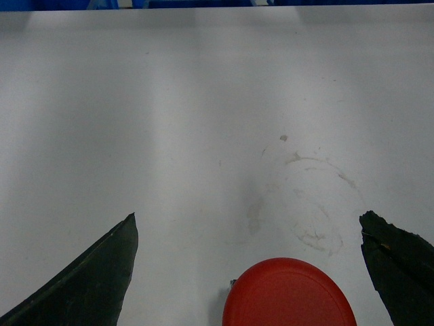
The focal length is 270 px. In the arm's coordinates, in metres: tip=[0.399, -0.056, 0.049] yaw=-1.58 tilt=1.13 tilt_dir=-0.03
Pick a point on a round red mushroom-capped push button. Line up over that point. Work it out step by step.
Round red mushroom-capped push button: pixel (290, 296)
Where the gripper would land: (234, 272)
Error right in the picture: about 0.010 m
Error up in the picture: about -0.024 m
Picture right, in the arm's axes = (cos(yaw), sin(yaw)) = (cos(-1.58), sin(-1.58)) = (-0.009, -1.000)
Picture up, in the arm's axes = (-sin(yaw), cos(yaw)) = (1.000, -0.009)
Move = error right * picture right + error up * picture up = 0.010 * (-0.009, -1.000) + (-0.024) * (1.000, -0.009) = (-0.024, -0.010) m
Target = tip + move = (0.399, -0.056) + (-0.024, -0.010) = (0.375, -0.066) m
Length of the move = sqrt((-0.024)^2 + (-0.010)^2) = 0.026 m
Lined up before moving (within 0.02 m)? 0.026 >= 0.02, so no
